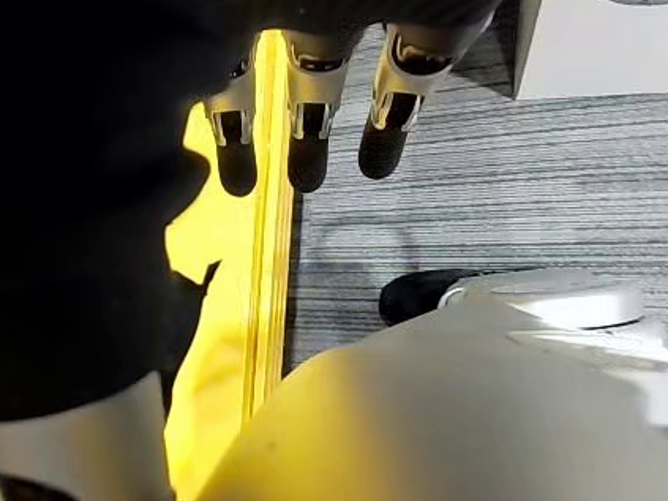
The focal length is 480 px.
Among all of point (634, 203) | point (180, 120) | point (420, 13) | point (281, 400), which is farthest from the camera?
point (634, 203)

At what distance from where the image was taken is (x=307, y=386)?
0.411 feet

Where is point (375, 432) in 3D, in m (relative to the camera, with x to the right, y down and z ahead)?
(0.009, 0.040, 0.104)

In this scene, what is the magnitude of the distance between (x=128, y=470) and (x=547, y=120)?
0.586 meters

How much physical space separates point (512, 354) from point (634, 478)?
4.4cm

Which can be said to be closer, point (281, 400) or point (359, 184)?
point (281, 400)

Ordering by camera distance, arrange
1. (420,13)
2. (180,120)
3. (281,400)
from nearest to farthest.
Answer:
1. (180,120)
2. (420,13)
3. (281,400)

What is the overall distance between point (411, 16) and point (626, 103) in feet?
1.831

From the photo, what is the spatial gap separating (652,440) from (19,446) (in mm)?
127

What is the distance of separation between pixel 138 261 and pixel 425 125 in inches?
22.34

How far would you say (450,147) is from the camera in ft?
1.912

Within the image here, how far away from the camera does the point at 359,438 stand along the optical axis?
0.102 meters

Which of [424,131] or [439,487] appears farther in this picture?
[424,131]

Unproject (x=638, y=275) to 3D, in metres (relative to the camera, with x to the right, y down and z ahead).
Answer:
(0.314, 0.027, 0.538)

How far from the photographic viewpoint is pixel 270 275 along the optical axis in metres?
0.439

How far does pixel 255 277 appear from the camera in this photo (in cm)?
43.3

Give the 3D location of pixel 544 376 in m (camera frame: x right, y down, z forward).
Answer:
(0.055, 0.034, 0.132)

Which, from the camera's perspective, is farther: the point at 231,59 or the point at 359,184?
the point at 359,184

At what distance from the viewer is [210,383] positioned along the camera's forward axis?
42.0 cm

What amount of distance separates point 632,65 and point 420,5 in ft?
1.615

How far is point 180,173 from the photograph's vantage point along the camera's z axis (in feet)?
0.200

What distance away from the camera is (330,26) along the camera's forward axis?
3.10 inches

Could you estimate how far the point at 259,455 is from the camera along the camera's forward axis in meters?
0.097
